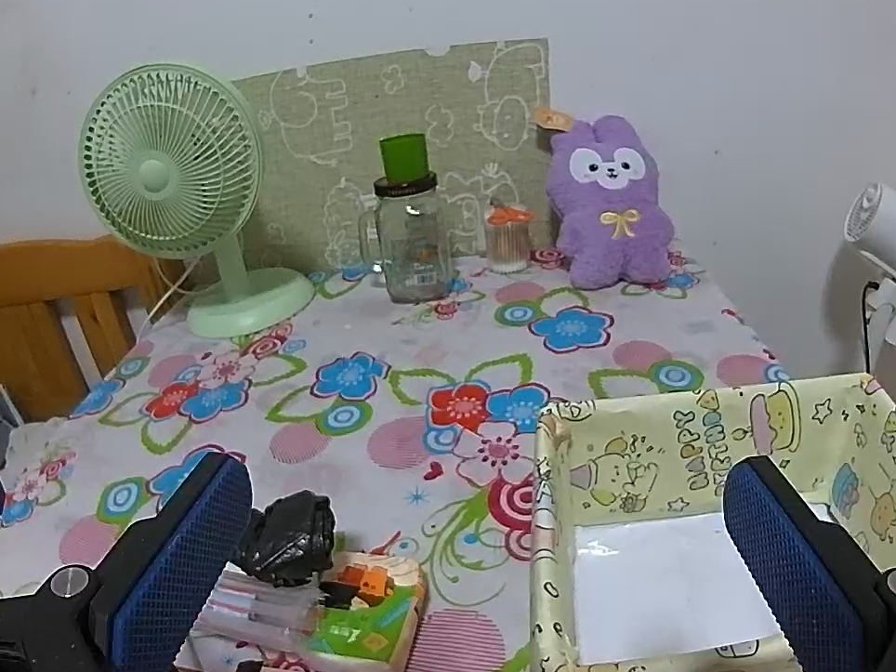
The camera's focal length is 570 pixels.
Input: Nearer to camera: the paper-lined box, or the plush? Return JSON.
Output: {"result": "paper-lined box"}
Input: Width of the plush please. Answer in millimetres. Return JSON.
Output: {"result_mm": 125}
